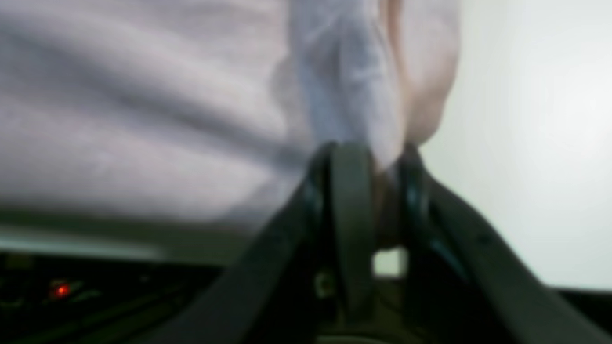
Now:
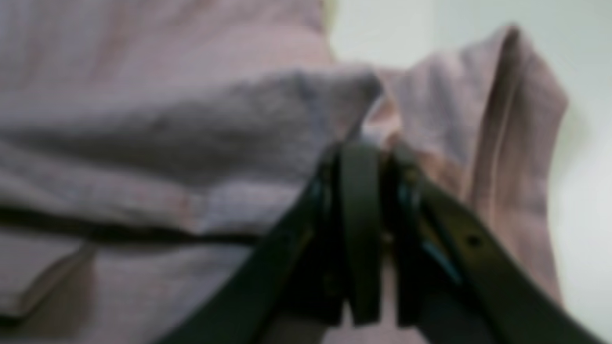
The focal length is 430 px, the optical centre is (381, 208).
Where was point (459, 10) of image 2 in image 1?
out of view
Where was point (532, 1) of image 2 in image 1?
out of view
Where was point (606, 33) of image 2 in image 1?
out of view
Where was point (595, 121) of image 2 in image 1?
out of view
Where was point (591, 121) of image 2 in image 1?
out of view
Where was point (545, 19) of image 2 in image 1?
out of view
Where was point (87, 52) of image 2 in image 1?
out of view
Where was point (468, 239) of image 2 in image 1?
on the gripper
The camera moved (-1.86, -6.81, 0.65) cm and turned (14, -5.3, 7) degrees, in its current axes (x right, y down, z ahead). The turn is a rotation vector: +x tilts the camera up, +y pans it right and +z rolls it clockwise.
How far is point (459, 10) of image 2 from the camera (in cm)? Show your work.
In image 1: out of view, so can't triangulate
Depth ~ 19.1 cm
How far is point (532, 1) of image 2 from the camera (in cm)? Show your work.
In image 1: out of view, so can't triangulate
Depth ~ 19.0 cm
